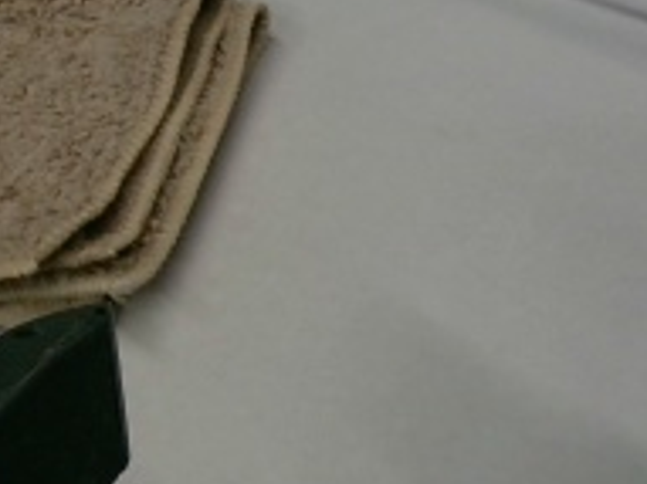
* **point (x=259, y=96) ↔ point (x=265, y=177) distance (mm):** 36
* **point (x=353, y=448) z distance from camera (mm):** 151
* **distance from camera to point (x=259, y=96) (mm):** 234
